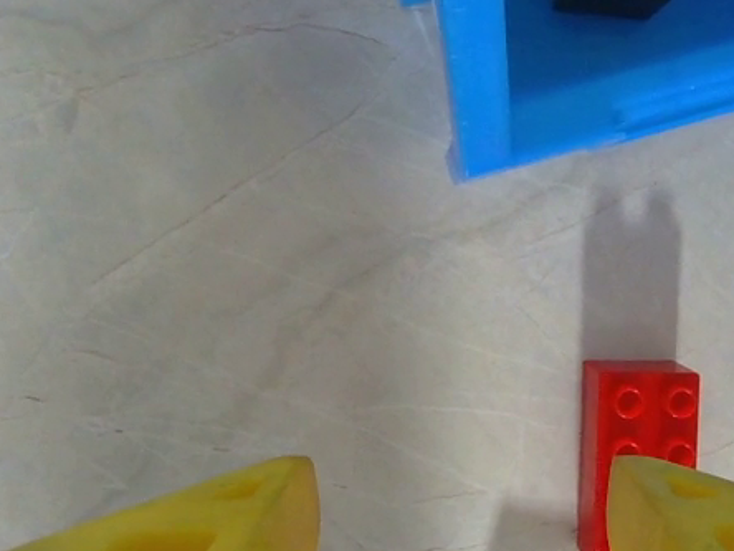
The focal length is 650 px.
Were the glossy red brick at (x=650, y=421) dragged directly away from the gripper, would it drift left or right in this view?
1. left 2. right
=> 2. right
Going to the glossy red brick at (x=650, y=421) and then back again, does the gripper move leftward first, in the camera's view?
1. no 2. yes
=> 1. no
